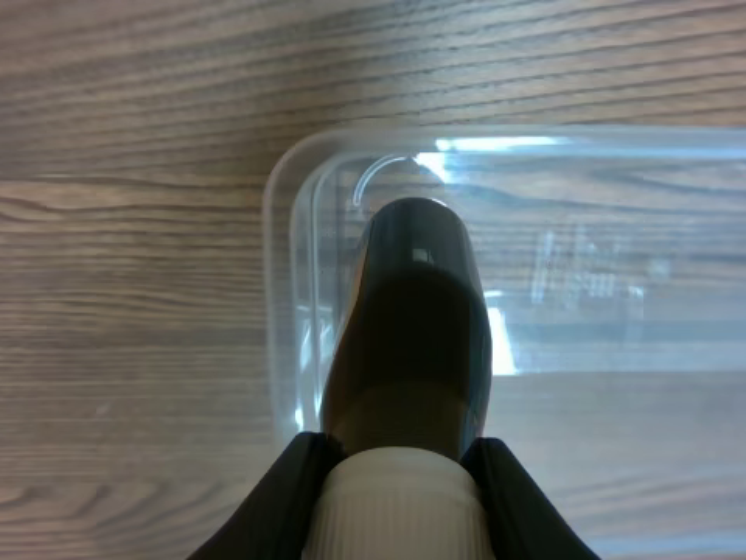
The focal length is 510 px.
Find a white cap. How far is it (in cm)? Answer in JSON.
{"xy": [400, 511], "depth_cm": 6.7}
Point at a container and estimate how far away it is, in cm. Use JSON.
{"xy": [683, 246], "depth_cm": 23.4}
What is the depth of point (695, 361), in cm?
25.7
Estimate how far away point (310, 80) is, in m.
0.202
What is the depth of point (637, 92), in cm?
20.9
